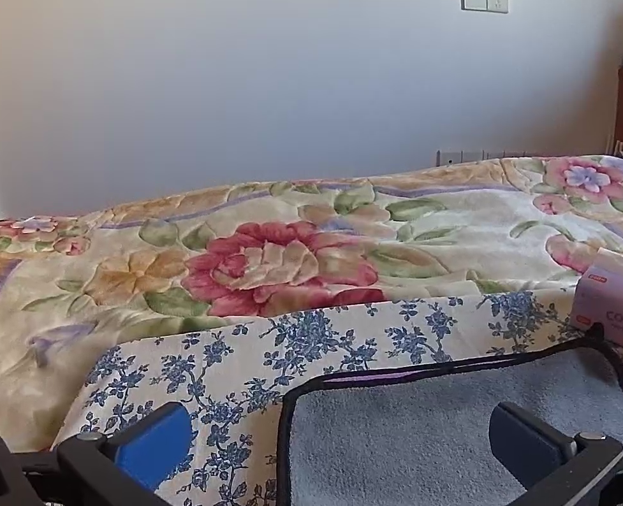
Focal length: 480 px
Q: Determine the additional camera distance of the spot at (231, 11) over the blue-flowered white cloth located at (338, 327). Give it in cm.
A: ~92 cm
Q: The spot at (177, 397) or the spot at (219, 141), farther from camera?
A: The spot at (219, 141)
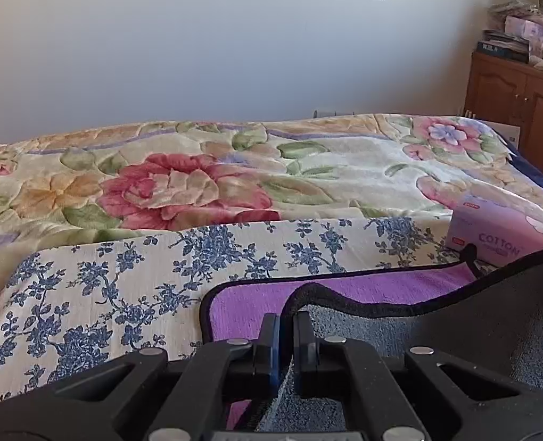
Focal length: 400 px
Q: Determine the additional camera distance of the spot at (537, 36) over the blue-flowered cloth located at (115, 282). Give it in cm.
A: ~90 cm
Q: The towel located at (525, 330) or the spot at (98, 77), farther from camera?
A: The spot at (98, 77)
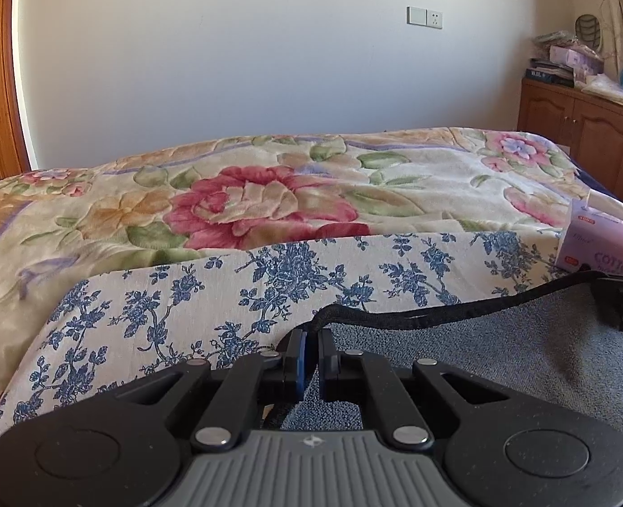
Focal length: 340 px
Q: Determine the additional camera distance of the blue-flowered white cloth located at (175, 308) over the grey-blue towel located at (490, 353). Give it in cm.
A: ~6 cm
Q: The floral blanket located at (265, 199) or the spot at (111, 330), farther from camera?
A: The floral blanket located at (265, 199)
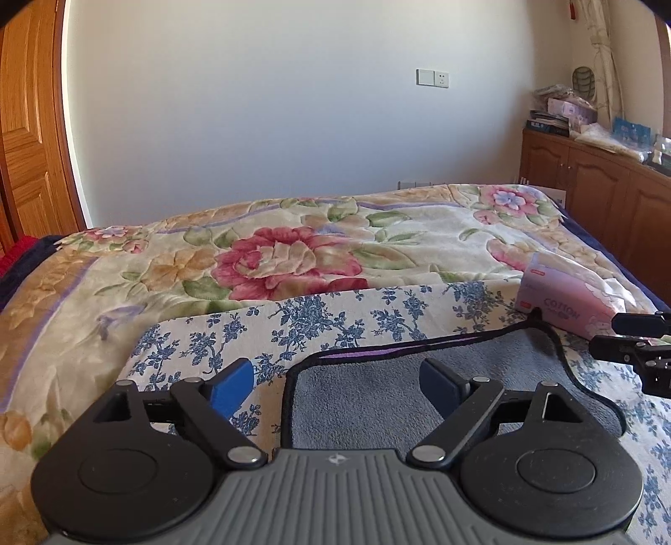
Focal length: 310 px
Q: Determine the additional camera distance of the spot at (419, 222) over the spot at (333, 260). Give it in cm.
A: ~13 cm
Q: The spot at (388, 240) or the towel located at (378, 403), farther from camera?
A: The spot at (388, 240)
